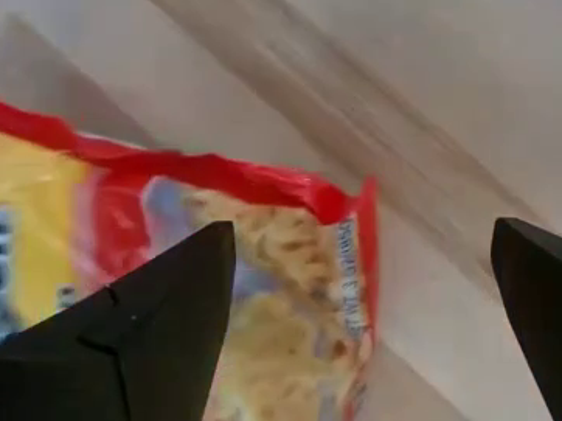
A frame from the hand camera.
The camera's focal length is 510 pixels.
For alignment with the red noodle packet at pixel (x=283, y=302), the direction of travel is left.
